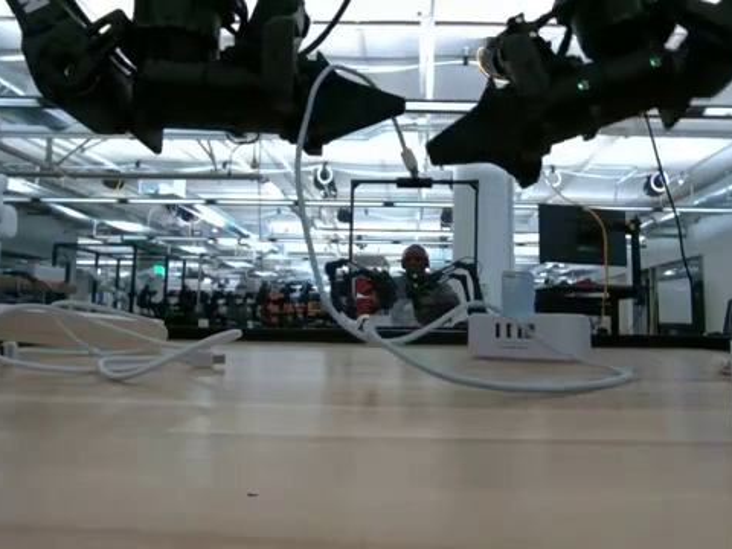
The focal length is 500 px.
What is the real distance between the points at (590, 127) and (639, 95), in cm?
4.3
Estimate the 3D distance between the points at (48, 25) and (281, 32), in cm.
20.6
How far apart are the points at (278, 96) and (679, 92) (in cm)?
31.6
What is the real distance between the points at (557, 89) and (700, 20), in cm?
11.6
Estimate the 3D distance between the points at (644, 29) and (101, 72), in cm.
43.6
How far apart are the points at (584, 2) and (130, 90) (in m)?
0.386
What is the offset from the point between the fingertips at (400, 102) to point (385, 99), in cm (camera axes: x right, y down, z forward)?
-1.2, 0.1, -0.9
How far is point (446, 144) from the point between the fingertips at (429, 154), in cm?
2.6
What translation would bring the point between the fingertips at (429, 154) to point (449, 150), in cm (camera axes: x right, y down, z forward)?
1.6, 0.2, -2.4
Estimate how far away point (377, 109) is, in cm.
40.7
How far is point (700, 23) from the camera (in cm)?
38.6
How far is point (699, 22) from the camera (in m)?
0.386
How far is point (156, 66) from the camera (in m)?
0.386
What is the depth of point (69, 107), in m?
0.379
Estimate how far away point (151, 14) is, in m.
0.392
